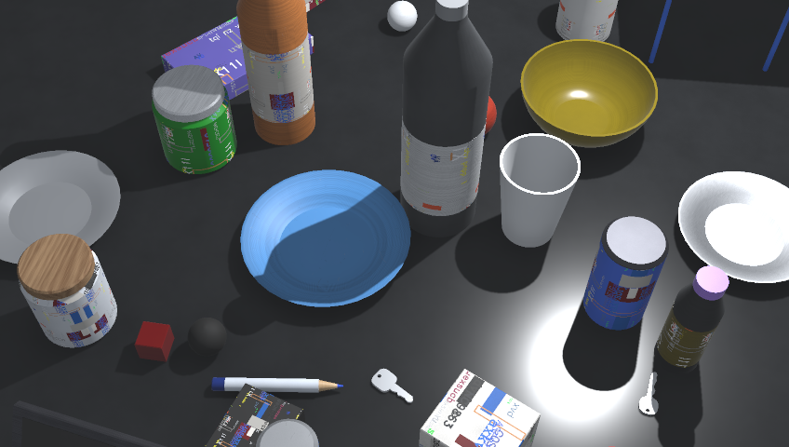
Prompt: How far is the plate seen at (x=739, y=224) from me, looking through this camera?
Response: around 44.0 in

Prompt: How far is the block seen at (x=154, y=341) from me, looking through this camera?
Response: around 39.0 in

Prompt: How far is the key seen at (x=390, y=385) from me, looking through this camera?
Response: around 39.0 in

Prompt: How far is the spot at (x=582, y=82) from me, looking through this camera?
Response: around 48.9 in

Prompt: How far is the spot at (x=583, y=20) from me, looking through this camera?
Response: around 49.7 in

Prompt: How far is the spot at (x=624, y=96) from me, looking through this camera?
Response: around 48.0 in

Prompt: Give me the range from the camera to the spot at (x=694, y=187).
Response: around 44.4 in

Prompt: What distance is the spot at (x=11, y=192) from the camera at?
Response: around 44.6 in

